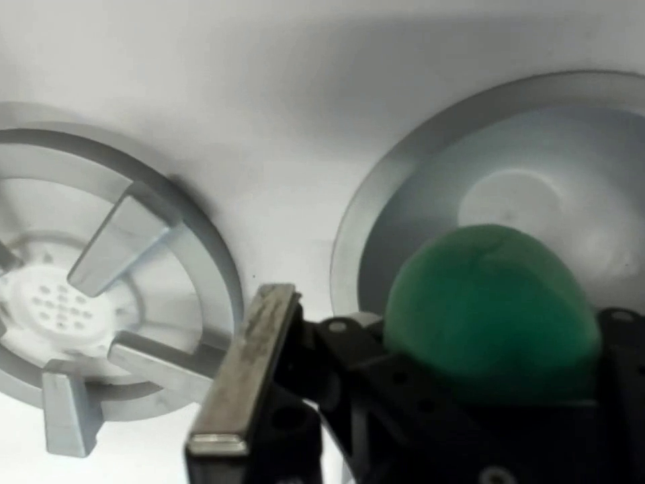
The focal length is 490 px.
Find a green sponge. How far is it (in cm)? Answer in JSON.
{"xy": [487, 313], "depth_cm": 10.3}
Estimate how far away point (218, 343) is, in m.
0.19
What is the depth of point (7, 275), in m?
0.18
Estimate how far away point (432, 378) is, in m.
0.10
